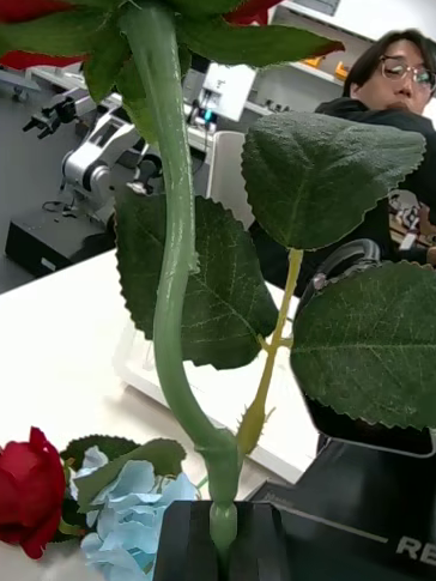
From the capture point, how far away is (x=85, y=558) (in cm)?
39.3

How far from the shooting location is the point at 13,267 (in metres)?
2.229

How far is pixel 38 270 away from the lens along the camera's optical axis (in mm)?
2146

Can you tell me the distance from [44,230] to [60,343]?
68.33 inches

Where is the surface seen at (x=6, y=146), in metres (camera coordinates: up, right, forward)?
(1.141, -1.673, 3.706)

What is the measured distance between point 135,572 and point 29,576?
0.097 metres

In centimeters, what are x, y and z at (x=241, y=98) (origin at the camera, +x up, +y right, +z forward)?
(112.8, 13.8, 272.9)

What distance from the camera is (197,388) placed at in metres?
0.634

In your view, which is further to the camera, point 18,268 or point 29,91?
point 29,91

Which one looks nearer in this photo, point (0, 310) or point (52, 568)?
point (52, 568)

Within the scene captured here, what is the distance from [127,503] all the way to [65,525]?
0.239 ft

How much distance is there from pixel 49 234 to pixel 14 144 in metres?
2.090

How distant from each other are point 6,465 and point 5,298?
0.351 m

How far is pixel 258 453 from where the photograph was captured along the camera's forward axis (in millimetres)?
528

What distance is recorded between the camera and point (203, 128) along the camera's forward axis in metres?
2.987

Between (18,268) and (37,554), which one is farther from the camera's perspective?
(18,268)

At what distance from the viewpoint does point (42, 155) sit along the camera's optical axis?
3.849m

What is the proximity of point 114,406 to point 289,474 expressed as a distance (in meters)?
0.215

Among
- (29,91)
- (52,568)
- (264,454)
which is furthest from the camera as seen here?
(29,91)

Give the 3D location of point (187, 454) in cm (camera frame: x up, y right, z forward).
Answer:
(-18.6, -3.4, 53.4)

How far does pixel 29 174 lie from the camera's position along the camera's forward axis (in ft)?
11.052

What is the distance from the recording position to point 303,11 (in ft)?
16.397

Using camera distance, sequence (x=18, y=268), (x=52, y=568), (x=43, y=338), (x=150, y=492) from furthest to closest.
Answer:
(x=18, y=268), (x=43, y=338), (x=52, y=568), (x=150, y=492)
